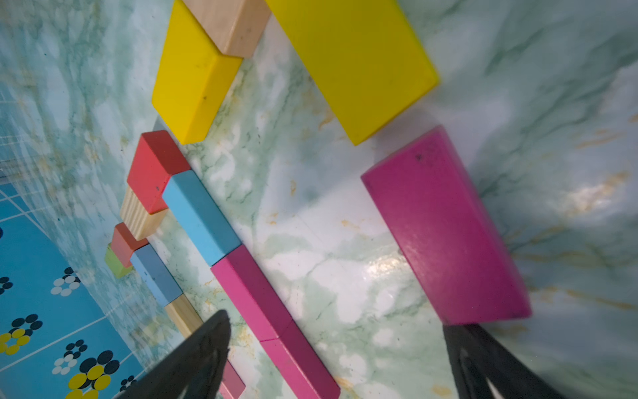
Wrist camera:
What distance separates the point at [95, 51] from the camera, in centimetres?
16
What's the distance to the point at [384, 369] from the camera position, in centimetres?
13
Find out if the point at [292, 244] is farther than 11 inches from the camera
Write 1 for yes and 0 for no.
0
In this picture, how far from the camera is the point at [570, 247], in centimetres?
7
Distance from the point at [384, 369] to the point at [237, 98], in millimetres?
159
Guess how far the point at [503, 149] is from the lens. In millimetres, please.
69
